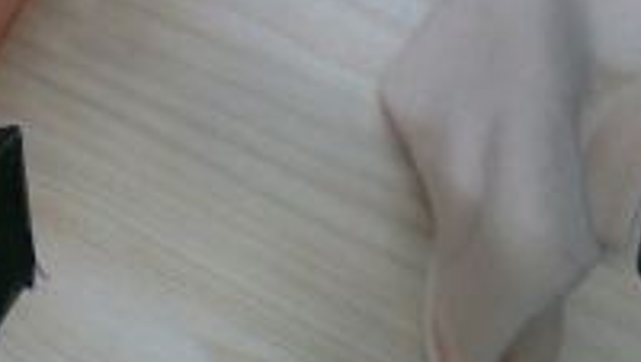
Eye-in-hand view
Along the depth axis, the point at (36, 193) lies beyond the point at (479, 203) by 0.040 metres.
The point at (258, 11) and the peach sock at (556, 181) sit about 0.096 metres from each other.
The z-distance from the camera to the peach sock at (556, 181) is 0.142 metres.
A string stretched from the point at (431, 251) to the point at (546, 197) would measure 0.050 metres.
